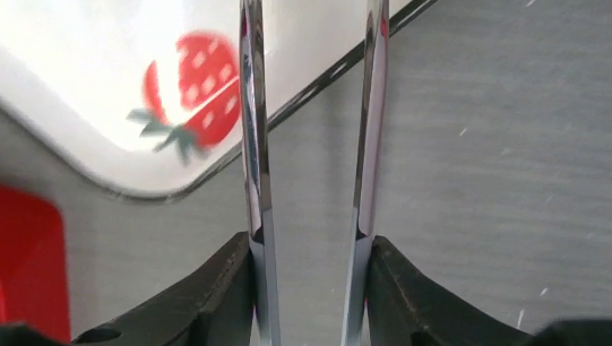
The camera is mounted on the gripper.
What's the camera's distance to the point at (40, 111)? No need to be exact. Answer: About 227 mm.
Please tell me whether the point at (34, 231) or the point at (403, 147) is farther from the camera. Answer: The point at (34, 231).
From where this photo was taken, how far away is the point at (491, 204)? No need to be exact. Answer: About 229 mm.
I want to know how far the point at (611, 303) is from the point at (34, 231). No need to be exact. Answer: About 306 mm.
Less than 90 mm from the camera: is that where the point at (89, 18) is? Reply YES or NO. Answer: NO.
